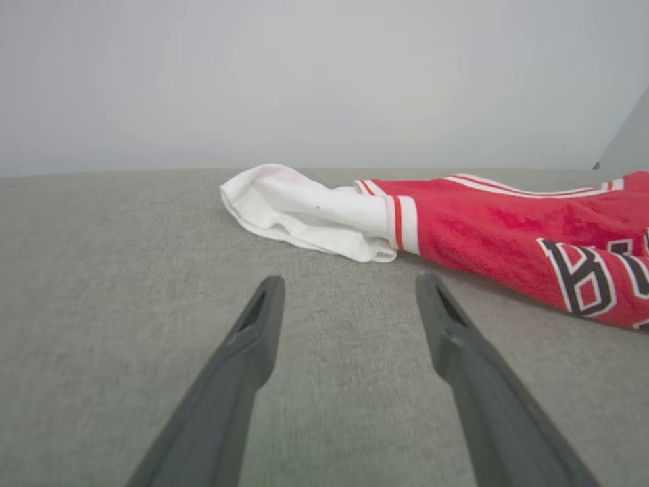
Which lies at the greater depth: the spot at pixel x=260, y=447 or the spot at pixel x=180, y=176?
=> the spot at pixel x=180, y=176
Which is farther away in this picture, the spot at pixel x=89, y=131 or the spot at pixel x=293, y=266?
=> the spot at pixel x=89, y=131
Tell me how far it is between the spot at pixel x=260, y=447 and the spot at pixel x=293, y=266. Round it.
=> approximately 11 cm
